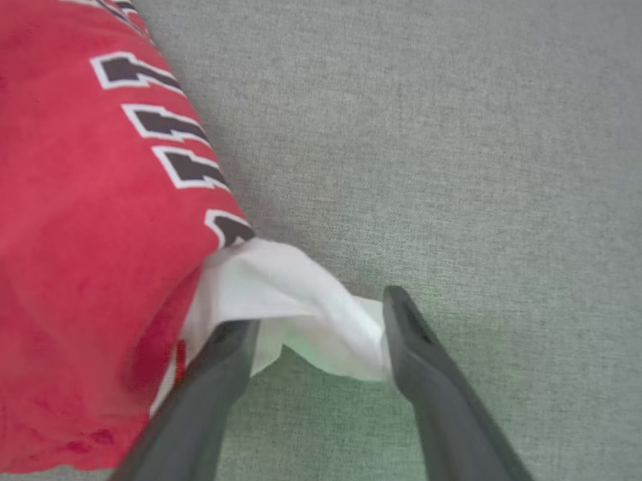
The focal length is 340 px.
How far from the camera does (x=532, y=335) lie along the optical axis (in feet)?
0.451

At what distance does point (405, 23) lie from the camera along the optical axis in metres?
0.171

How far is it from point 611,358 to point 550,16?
7.08 inches

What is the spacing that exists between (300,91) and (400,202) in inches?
2.72

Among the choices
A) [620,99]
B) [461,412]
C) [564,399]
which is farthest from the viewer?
[620,99]

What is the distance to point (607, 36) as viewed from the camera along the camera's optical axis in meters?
0.185

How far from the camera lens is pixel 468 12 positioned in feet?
0.581

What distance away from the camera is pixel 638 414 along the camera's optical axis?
0.136 meters

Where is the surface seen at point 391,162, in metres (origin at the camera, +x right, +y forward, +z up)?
(0.031, 0.150, 0.035)

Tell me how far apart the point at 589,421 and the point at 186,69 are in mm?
229

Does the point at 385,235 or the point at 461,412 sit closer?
the point at 461,412

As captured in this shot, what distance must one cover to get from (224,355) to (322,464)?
0.081m

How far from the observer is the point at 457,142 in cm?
15.5

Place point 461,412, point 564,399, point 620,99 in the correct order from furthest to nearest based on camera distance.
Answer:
point 620,99 → point 564,399 → point 461,412

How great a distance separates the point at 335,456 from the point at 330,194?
0.343 ft

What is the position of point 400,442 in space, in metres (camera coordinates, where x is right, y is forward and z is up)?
(0.031, 0.132, -0.079)

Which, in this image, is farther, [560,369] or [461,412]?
[560,369]

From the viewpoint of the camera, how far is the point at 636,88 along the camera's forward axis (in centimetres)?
17.6

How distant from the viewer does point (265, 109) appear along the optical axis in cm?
15.2

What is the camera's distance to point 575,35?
0.596ft

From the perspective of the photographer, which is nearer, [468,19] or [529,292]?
[529,292]

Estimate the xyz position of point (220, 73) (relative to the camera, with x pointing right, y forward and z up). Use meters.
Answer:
(-0.047, 0.155, 0.078)
